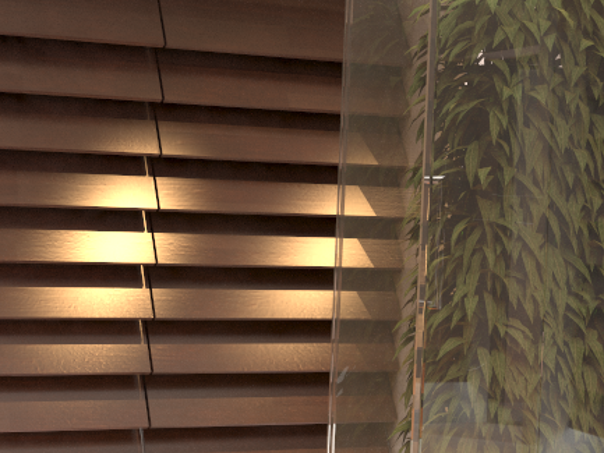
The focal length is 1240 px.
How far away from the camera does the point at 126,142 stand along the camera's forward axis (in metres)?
4.21

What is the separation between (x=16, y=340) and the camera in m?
4.12

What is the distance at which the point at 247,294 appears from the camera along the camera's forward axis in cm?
447

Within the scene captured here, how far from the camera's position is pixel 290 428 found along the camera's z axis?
4612 mm

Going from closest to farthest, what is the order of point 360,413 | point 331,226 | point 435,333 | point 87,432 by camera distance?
point 435,333 < point 360,413 < point 87,432 < point 331,226

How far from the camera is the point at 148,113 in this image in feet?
14.1

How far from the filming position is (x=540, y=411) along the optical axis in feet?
8.45

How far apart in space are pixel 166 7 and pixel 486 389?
227cm

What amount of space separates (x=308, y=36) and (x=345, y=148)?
1878 mm

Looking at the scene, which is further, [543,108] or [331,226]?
[331,226]

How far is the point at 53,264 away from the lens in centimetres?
420

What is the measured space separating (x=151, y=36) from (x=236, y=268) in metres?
0.90

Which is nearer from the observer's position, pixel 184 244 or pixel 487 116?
pixel 487 116

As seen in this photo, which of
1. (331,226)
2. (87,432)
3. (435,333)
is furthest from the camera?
(331,226)

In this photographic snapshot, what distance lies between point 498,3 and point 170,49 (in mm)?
2065

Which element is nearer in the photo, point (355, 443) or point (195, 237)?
point (355, 443)

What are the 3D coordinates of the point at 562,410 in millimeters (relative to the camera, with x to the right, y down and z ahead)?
(524, 373, 2598)

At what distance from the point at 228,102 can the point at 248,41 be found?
0.79 ft

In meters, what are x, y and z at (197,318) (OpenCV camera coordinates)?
(-0.37, 0.32, 4.34)

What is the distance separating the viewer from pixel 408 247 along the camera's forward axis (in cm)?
248

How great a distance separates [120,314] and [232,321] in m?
0.47

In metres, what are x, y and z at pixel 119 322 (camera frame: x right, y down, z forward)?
(-0.64, 0.34, 4.31)

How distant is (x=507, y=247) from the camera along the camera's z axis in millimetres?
2523
